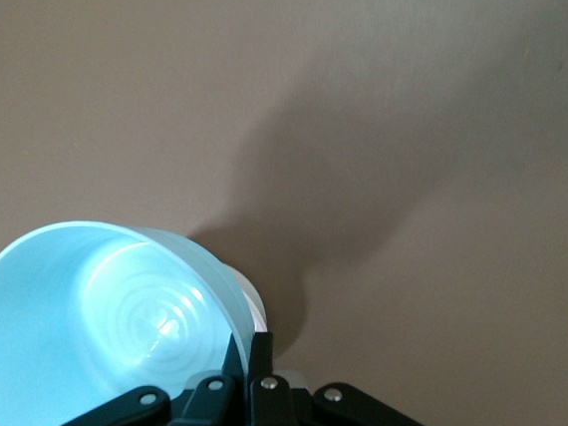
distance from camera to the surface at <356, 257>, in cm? Approximately 28.5 centimeters.
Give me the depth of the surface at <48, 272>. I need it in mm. Depth: 166 millimeters.
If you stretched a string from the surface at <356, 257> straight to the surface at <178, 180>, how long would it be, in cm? That's roughly 14.4 centimeters.
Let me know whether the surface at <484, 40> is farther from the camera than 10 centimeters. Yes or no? yes
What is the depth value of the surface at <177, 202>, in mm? The depth is 291 millimeters.
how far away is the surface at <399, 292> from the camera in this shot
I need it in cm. The surface at <399, 292> sits about 28.5 centimeters away.
